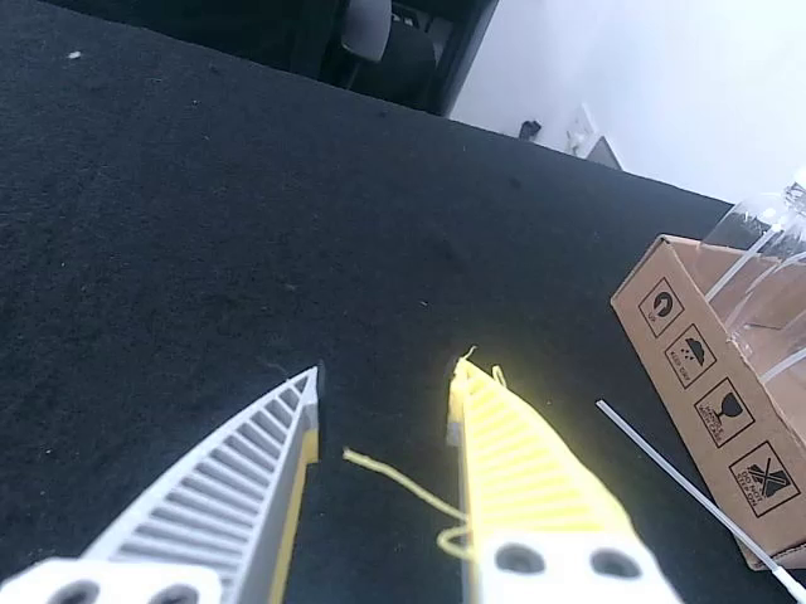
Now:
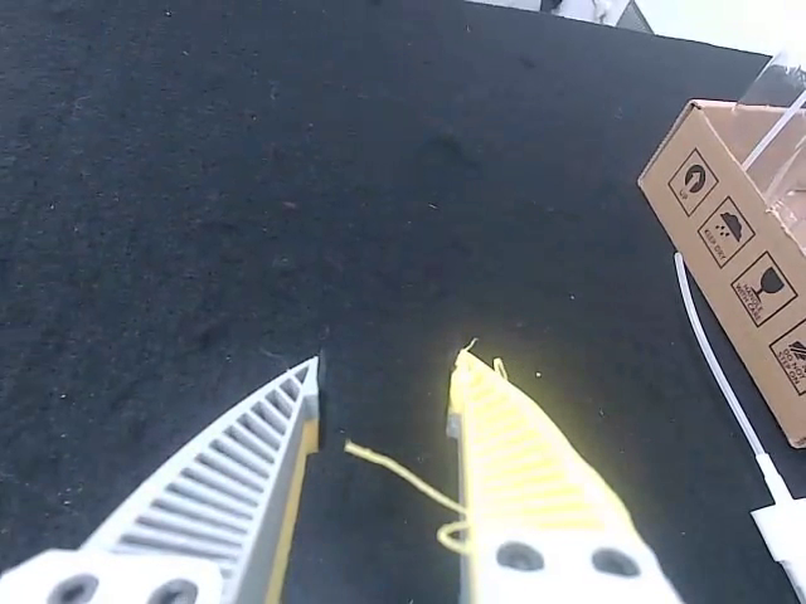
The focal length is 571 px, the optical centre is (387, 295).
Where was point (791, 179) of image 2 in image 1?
[747, 314]
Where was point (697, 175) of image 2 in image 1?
[664, 301]
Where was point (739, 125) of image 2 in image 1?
[703, 261]
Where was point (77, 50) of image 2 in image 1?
[104, 123]
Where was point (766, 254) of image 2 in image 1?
[726, 380]
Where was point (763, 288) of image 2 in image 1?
[724, 412]
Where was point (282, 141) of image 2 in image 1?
[288, 227]
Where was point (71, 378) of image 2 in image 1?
[59, 433]
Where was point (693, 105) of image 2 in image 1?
[662, 239]
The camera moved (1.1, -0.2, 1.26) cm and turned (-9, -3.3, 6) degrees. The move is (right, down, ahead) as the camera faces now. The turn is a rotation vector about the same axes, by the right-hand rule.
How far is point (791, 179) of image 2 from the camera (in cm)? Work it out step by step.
Match in image 1: (747, 314)
Lens distortion: small
Corrected for the turn = (747, 314) rotated by (9, 3.3, -6) degrees = (795, 181)
Shift in x = 795 - 791 = 4 px, too small to triangulate
Depth by eye ~ 27.0 cm
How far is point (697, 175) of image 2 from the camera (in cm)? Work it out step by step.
Match in image 1: (664, 301)
Lens distortion: small
Corrected for the turn = (664, 301) rotated by (9, 3.3, -6) degrees = (705, 177)
Shift in x = 705 - 697 = 8 px, too small to triangulate
Depth by eye ~ 27.5 cm
